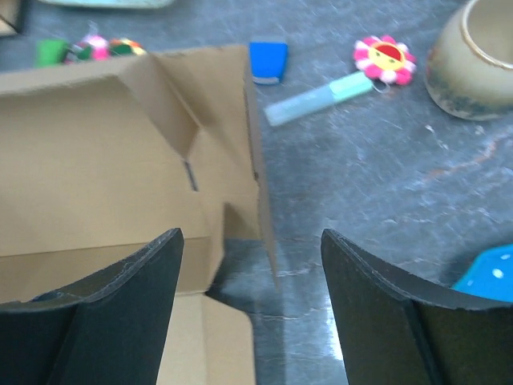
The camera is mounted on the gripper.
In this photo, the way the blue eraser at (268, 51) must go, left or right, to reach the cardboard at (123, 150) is left.
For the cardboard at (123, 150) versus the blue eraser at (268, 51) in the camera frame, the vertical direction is down.
